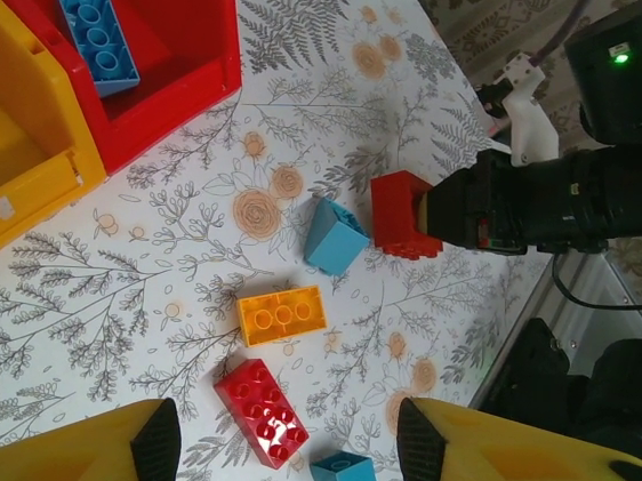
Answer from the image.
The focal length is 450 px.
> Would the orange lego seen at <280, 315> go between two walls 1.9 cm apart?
nope
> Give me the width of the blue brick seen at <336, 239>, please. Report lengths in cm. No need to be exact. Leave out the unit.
4
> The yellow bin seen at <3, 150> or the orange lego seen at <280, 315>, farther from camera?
orange lego
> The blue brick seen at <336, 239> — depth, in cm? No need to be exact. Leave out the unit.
33
